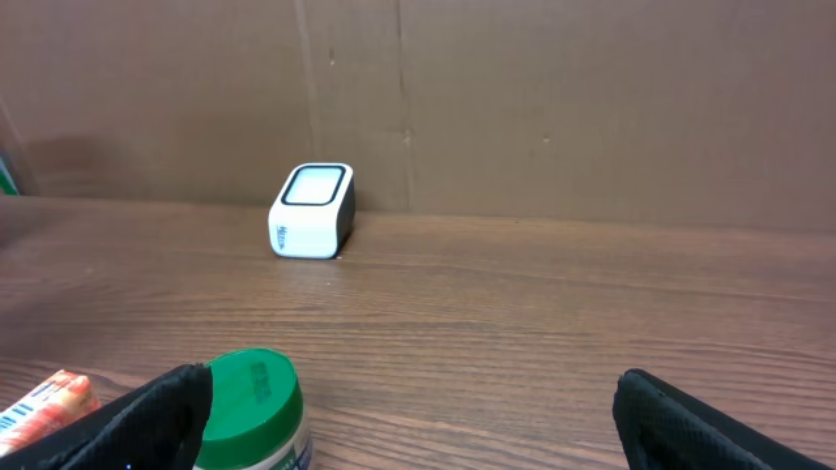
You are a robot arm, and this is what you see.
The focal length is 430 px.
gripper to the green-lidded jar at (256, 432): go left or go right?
Left.
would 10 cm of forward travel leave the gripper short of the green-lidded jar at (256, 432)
No.
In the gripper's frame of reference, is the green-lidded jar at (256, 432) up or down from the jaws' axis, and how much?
Down 10.8 cm.
